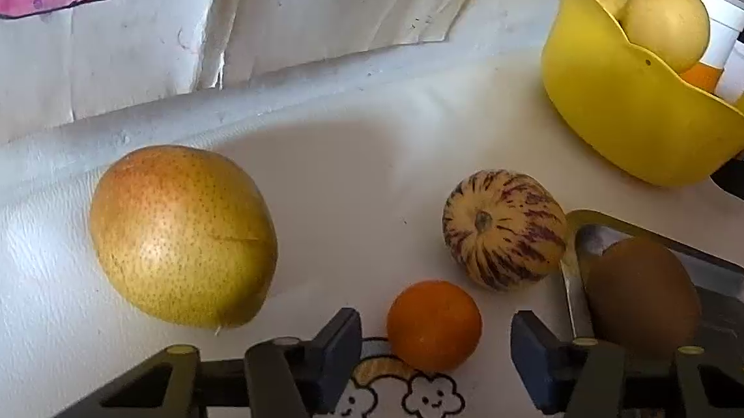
Q1. A lid slides in horizontally and hides the striped fruit at pixel x=502, y=224 only after hiding the yellowish fruit at pixel x=184, y=239. From which side of the image does it enter: right or left? Answer in JSON.
A1. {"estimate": "left"}

Q2. Suppose the image is mirrored across its vertical midline. Is the yellowish fruit at pixel x=184, y=239 then right or left of centre? Answer in JSON.
A2. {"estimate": "right"}

